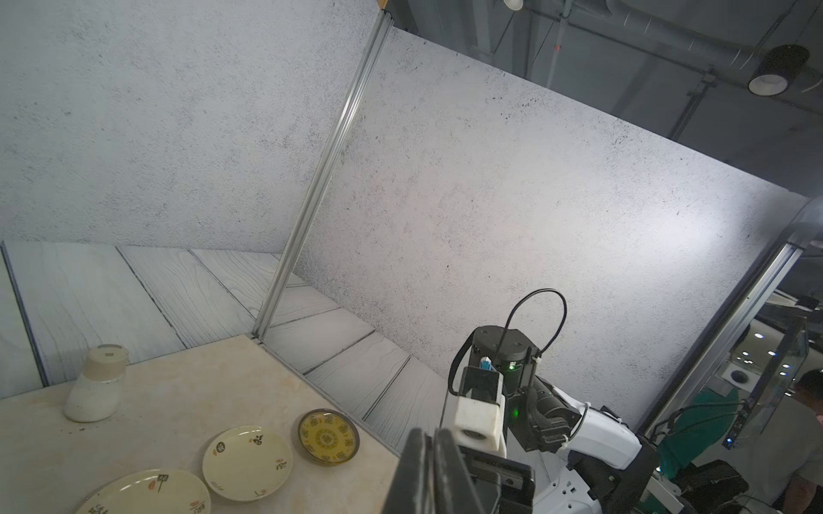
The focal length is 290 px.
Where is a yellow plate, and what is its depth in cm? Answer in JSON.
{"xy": [327, 431], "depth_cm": 68.8}
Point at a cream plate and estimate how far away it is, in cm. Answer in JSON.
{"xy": [247, 459], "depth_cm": 54.5}
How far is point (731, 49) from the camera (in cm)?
168.2
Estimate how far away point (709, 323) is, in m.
0.62
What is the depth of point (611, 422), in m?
0.44
